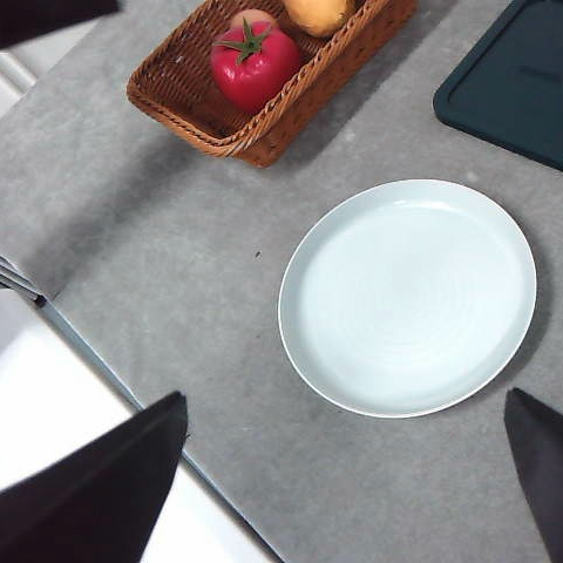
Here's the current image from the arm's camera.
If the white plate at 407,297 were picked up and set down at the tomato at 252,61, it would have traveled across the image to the left.
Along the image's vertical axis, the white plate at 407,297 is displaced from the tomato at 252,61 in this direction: down.
